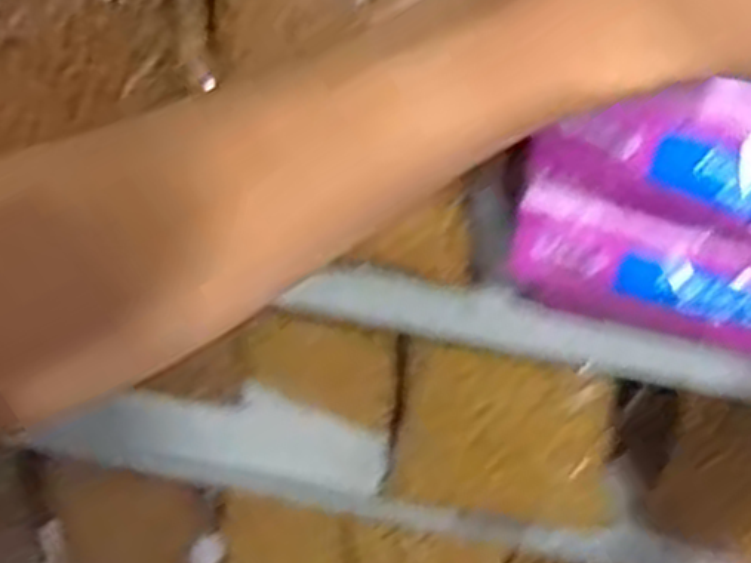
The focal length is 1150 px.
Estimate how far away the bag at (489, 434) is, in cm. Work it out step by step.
Endpoints: (398, 419), (612, 454)
Actual size ≈ 15.5 cm
Apparent size = √((612 - 398)² + (454 - 419)²) = 217 px
Distance = focal length × actual size / apparent size = 1150 × 15.5 / 217 = 82.1 cm
